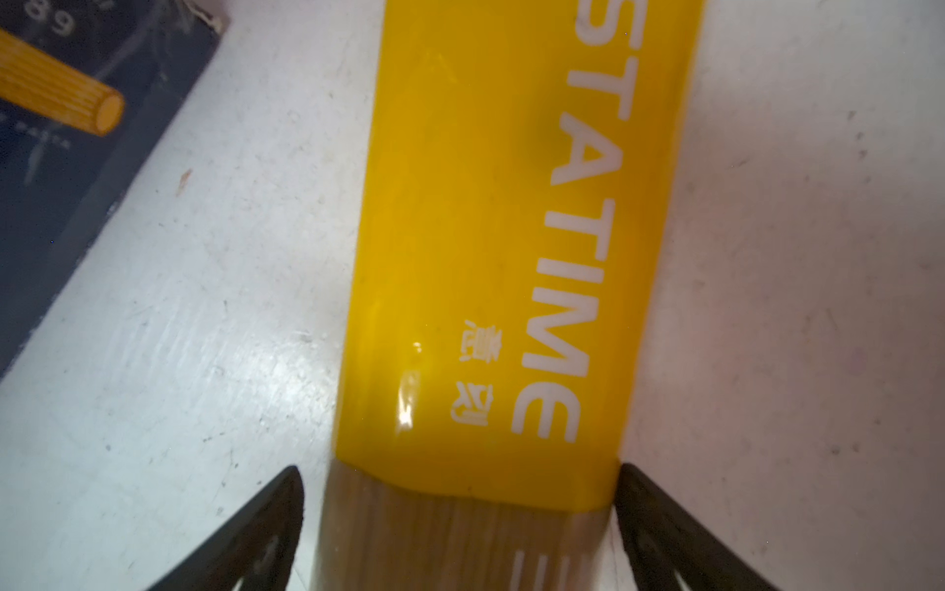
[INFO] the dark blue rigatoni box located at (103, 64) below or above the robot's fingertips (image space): Above
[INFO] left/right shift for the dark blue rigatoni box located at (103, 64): Left: 9 centimetres
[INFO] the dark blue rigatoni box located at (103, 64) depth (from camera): 8 centimetres
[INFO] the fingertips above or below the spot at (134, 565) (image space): Above
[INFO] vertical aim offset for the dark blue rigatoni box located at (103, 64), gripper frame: Up: 10 centimetres
